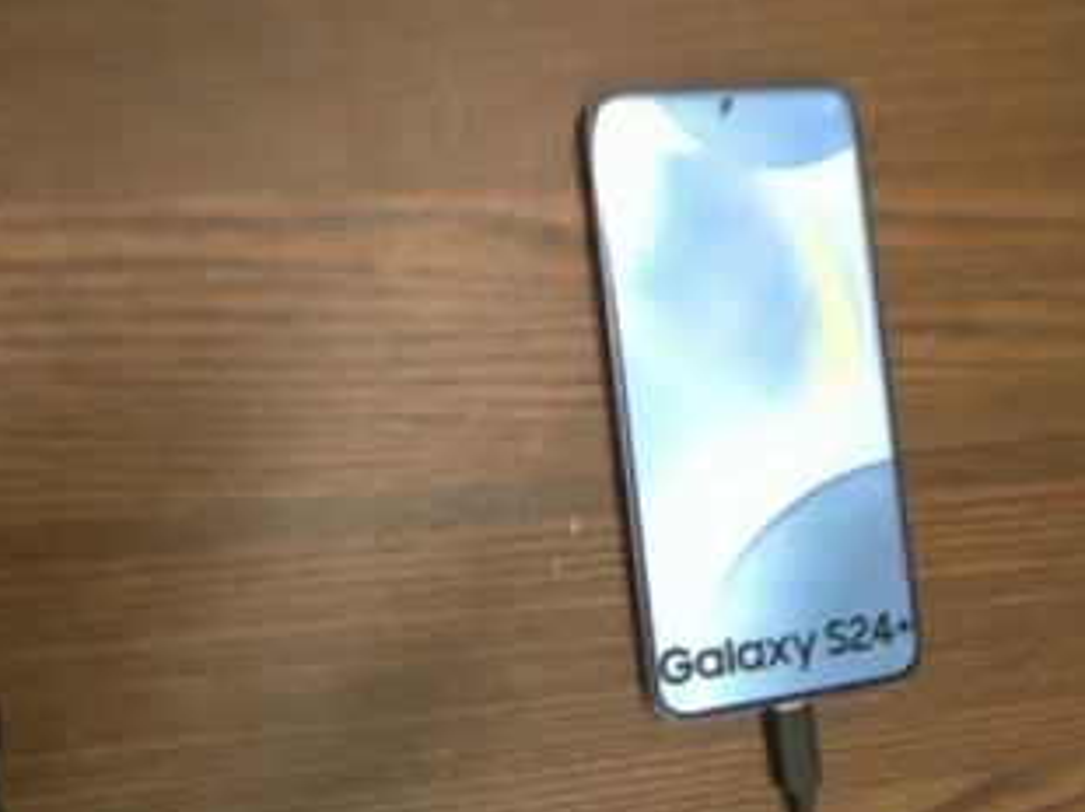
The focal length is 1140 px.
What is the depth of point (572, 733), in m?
0.283
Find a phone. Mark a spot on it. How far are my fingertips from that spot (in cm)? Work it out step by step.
Where the fingertips would meet: pixel (532, 776), depth: about 9.5 cm
Phone: pixel (726, 166), depth: about 29.4 cm
Forward = object depth - fingertip depth = 29.4 - 9.5 = 19.9 cm
Right of the fingertips: about 4.8 cm
Down from the fingertips: about -8.7 cm
Straight-line distance = sqrt(forward^2 + right^2 + down^2) = sqrt(19.9^2 + 4.8^2 + (-8.7)^2) = 22.2 cm
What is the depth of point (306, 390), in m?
0.271
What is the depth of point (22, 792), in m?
0.250
